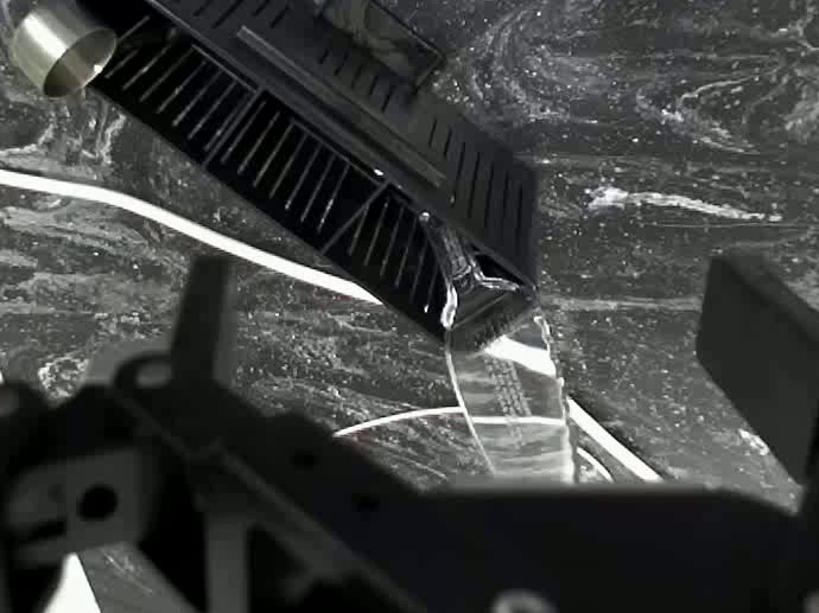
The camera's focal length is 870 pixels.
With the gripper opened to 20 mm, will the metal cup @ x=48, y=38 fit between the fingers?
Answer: no
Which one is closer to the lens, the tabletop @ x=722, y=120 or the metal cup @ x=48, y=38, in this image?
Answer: The metal cup is the nearer one.
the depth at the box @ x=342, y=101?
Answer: It's about 42.2 cm away.
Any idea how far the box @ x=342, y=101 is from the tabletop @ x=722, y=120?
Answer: Straight line: 21.3 cm.
